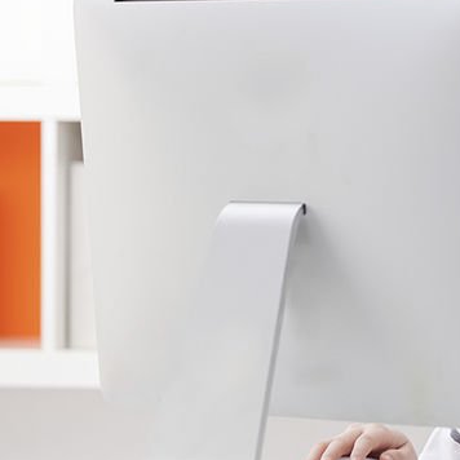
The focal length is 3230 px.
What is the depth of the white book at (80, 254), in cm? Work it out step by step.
Endpoints: (82, 162), (81, 349)
Actual size ≈ 28.4 cm
Size in the image = √((82 - 81)² + (349 - 162)²) = 187 px
Distance from the camera = focal length · actual size / size in the image = 3230 · 28.4 / 187 = 490.5 cm
